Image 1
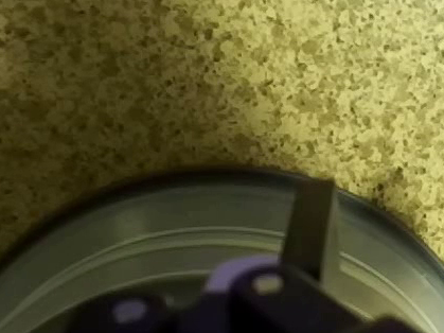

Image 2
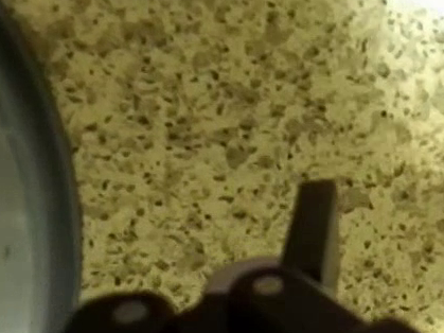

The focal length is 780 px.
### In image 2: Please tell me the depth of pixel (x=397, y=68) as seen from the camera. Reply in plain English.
Looks like 23.7cm.

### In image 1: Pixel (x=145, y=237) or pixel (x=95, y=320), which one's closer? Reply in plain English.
Pretty sure it's pixel (x=95, y=320).

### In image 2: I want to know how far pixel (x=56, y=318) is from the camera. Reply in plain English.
Roughly 24.6cm.

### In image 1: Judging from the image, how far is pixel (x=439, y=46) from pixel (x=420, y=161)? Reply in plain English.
Roughly 5.4cm in a straight line.

